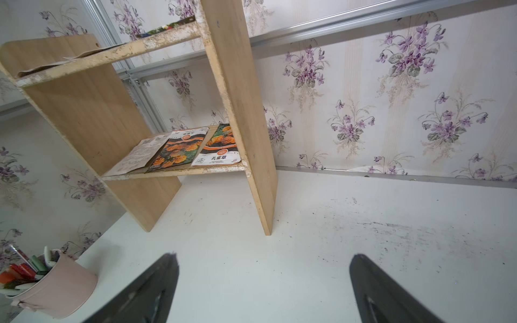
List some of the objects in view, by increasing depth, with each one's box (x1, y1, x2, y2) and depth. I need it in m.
- wooden shelf: [15, 21, 200, 88]; 0.233 m
- white pen: [44, 246, 56, 270]; 0.380 m
- pink bucket: [7, 250, 97, 319]; 0.405 m
- white paper sheet: [103, 133, 171, 176]; 0.465 m

